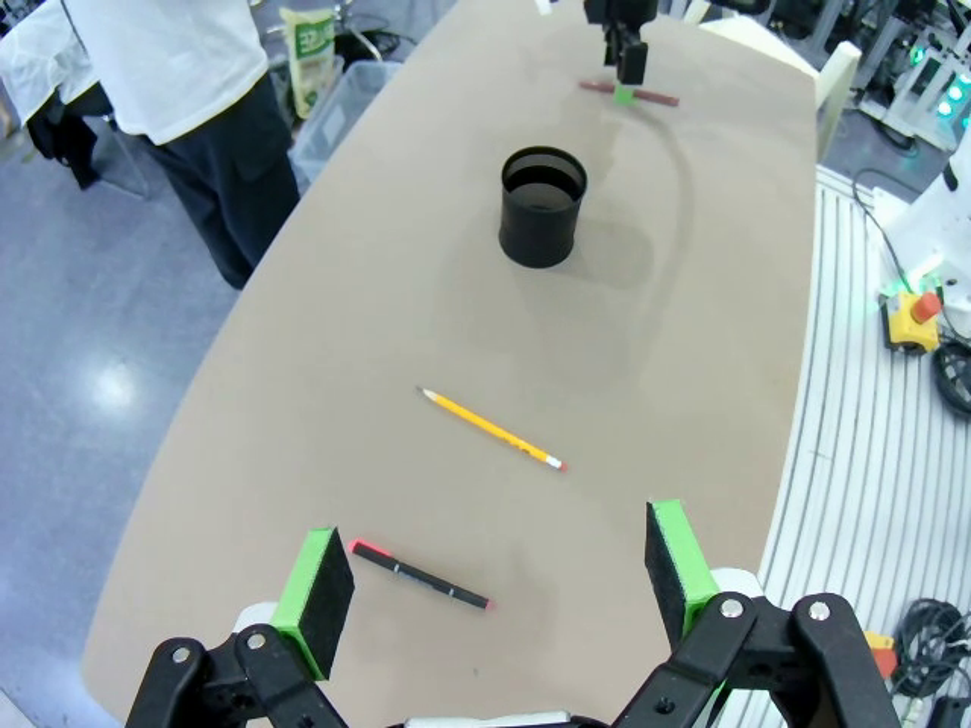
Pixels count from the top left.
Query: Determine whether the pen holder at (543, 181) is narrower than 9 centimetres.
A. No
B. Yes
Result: B
